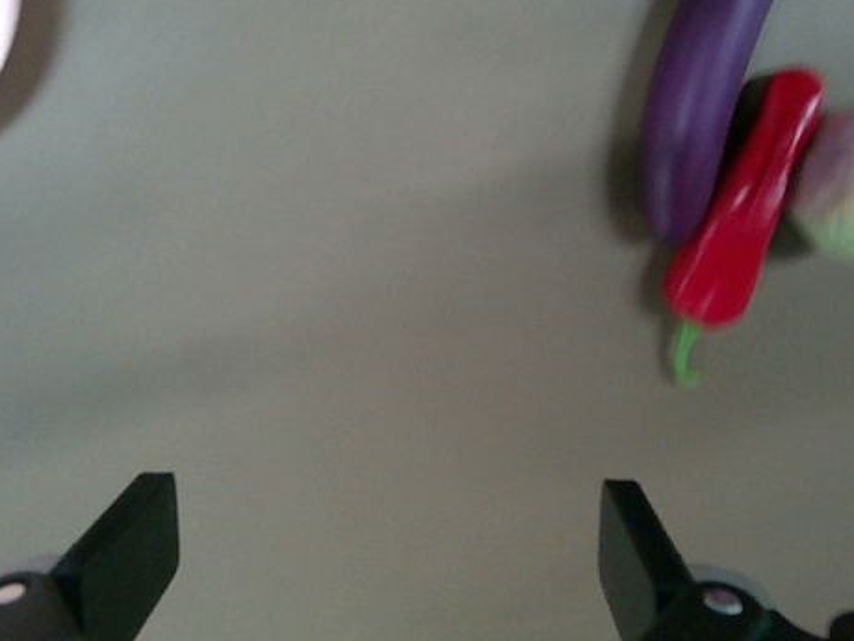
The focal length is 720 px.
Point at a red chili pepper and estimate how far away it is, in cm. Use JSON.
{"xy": [711, 277], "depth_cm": 36.6}
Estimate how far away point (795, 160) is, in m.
0.35
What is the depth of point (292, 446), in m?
0.40
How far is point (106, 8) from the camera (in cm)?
32.5
